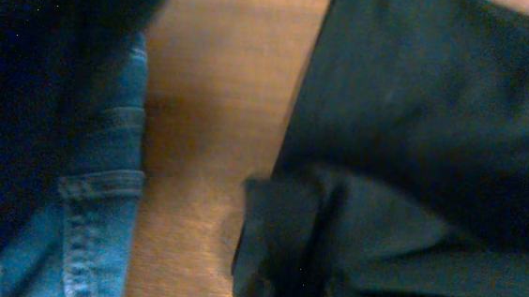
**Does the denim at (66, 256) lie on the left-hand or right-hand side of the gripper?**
Easy: left.

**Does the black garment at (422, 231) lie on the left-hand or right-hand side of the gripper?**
Easy: right.

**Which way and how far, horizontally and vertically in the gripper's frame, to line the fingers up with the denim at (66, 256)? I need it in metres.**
The sideways and vertical offset from the gripper's axis to the denim at (66, 256) is 0.115 m left and 0.033 m down.

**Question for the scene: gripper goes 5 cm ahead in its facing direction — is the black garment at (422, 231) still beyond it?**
Yes

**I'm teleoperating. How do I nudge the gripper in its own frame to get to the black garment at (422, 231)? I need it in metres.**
It's 0.072 m right, 0.040 m down and 0.072 m forward in the gripper's frame.

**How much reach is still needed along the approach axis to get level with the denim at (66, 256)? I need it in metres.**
About 0.043 m, forward only.

